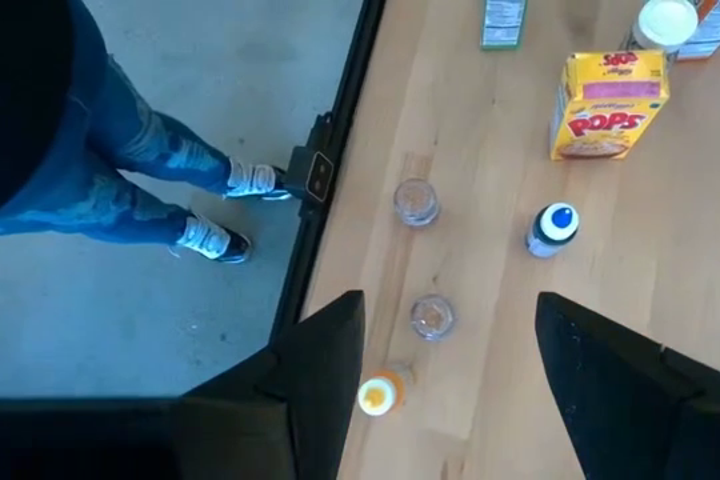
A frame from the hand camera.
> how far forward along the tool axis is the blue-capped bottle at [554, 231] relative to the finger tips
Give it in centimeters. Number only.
22.2
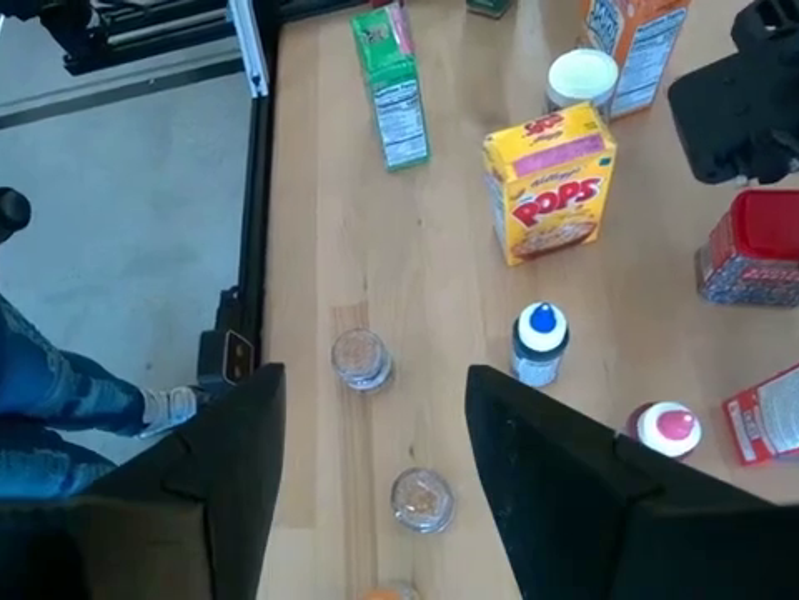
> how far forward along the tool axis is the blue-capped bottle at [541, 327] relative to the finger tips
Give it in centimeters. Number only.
19.8
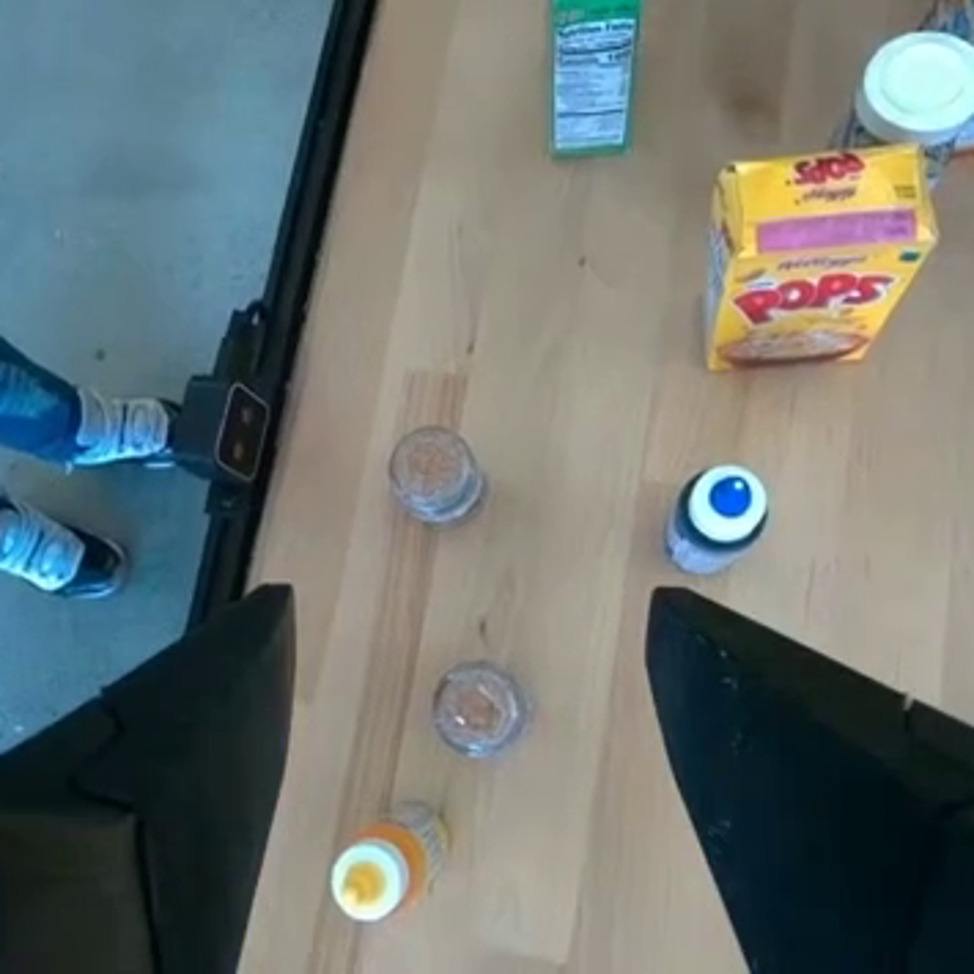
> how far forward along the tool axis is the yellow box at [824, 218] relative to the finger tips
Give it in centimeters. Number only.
24.0
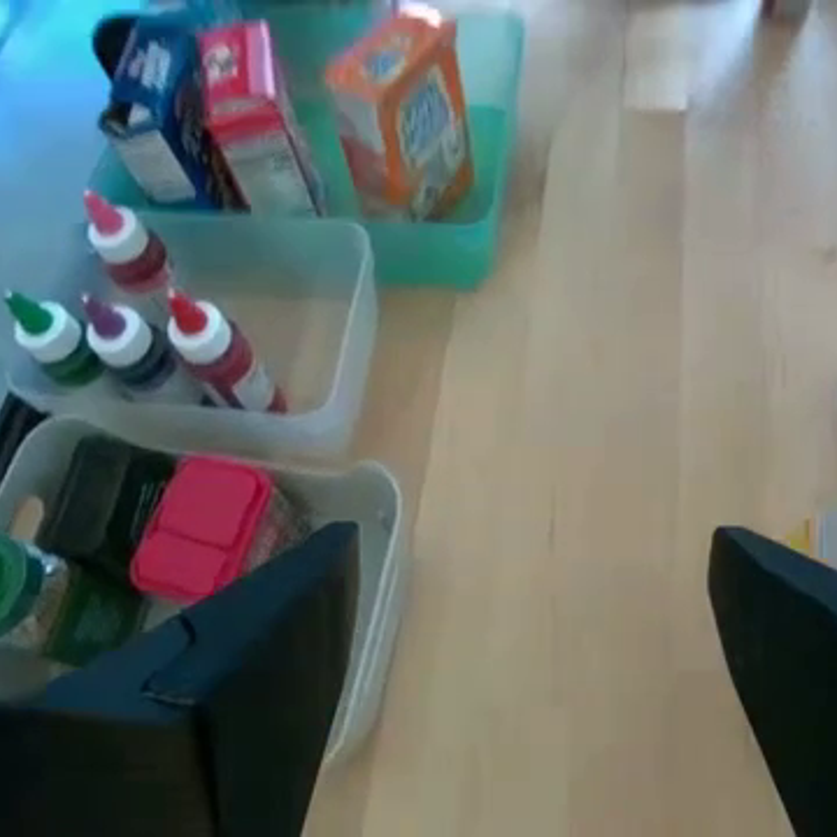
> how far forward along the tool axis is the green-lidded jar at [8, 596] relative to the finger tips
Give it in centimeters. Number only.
16.4
